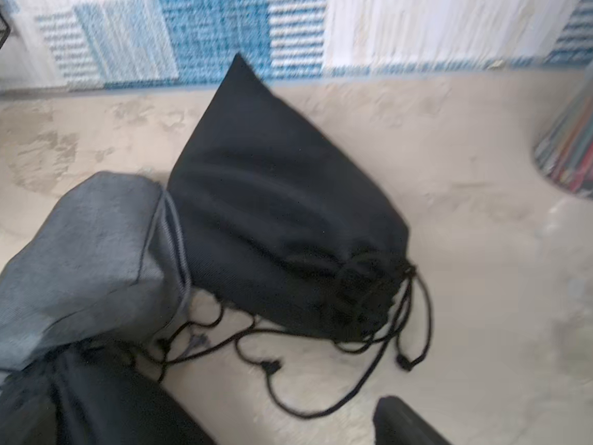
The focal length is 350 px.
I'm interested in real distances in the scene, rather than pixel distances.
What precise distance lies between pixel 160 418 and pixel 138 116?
392 mm

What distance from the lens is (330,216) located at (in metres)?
0.263

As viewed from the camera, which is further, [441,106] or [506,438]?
[441,106]

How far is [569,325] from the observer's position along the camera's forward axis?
0.316 m

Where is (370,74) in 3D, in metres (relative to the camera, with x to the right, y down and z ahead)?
(0.092, -0.186, 0.506)

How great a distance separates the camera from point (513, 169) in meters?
0.398

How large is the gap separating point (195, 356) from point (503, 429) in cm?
22.2

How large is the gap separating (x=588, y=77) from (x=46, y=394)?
452 millimetres

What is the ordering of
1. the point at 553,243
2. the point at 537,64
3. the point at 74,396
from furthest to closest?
the point at 537,64, the point at 553,243, the point at 74,396

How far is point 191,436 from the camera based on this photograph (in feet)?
0.641

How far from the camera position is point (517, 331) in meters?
0.311

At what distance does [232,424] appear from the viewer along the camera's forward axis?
261mm

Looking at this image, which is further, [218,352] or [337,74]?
[337,74]

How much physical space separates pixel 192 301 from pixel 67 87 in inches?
17.58

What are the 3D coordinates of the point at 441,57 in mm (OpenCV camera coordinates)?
(175, -196, 500)

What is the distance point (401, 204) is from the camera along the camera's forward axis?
375 mm

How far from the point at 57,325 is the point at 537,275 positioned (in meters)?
0.368

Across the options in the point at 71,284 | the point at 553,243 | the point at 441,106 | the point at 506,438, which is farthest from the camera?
the point at 441,106

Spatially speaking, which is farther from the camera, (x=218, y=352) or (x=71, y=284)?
(x=218, y=352)

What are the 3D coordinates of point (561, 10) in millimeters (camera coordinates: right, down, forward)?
(278, -216, 460)

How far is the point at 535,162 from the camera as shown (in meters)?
0.399

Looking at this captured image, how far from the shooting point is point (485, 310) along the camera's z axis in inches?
12.60

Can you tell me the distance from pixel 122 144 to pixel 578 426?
19.29 inches
